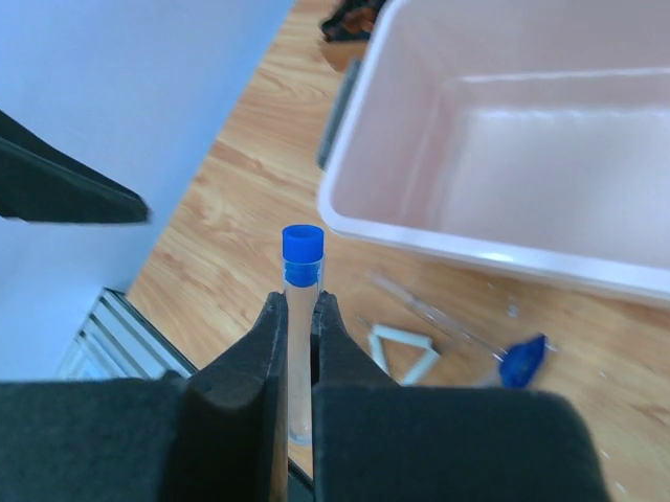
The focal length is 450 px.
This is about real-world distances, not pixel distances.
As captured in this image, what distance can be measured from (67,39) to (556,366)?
24.41 inches

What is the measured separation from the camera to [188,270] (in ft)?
1.969

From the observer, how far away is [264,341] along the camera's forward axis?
0.330 feet

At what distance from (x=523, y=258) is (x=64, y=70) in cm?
56.1

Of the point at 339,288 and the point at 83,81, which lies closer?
the point at 339,288

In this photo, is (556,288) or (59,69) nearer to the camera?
(556,288)

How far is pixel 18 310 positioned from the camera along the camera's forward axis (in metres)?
0.598

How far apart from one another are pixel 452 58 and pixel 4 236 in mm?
564

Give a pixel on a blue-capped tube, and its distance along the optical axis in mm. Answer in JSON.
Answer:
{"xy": [302, 274], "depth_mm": 136}

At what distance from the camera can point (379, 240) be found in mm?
299

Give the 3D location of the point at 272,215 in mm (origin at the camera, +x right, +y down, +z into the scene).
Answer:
(-77, -43, 556)

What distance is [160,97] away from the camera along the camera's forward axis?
628 mm

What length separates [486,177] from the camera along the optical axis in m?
0.428

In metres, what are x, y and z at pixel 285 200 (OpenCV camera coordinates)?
(-0.061, -0.062, 0.553)

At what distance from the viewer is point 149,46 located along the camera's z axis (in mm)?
591

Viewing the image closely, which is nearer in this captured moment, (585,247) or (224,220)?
(585,247)

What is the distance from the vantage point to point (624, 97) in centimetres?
37.4
